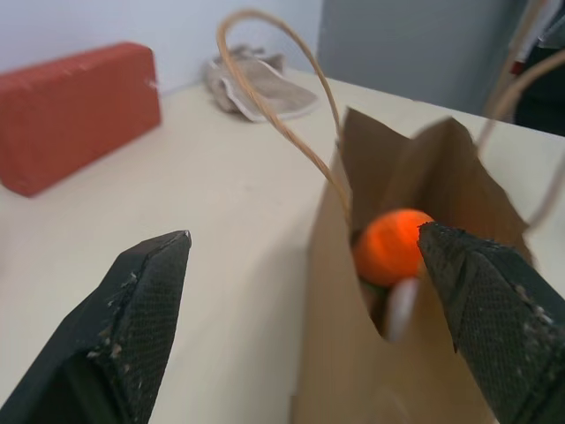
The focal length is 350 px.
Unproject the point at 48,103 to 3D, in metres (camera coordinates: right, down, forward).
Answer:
(-0.281, -0.131, 0.410)

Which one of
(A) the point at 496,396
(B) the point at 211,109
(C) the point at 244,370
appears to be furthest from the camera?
(B) the point at 211,109

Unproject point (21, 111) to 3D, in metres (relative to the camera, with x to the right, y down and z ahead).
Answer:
(-0.296, -0.115, 0.388)

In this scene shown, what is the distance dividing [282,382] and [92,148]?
0.405 meters

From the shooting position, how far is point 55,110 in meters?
0.419

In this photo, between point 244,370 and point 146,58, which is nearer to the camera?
point 244,370

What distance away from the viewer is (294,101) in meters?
0.677

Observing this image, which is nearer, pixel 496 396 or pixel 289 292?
pixel 496 396

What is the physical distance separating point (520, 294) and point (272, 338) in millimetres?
242

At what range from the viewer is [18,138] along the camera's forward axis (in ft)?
1.282

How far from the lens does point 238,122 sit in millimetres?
609

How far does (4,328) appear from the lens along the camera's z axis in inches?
11.13

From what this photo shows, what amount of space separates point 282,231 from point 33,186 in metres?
0.307

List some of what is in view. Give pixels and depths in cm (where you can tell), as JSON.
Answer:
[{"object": "orange plush toy", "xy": [392, 246], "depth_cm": 26.3}, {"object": "white plush toy", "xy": [401, 306]}]

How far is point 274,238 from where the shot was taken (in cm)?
38.1

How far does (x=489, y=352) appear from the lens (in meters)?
0.071

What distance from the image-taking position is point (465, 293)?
0.262ft

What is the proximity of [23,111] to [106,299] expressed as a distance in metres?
0.437
